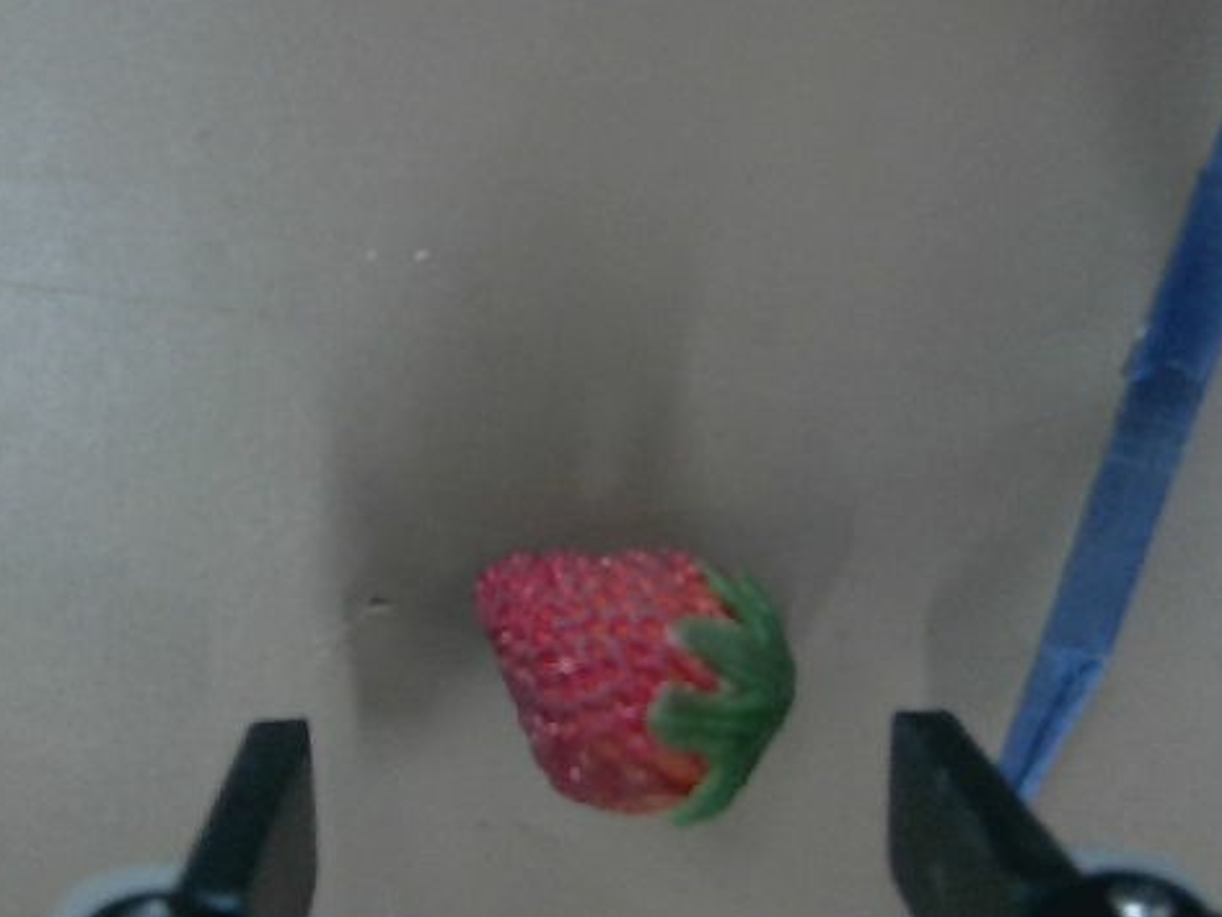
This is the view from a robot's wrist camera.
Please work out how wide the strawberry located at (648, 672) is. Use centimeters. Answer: 3.3 centimeters.
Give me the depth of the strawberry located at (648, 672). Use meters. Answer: 0.133 meters.
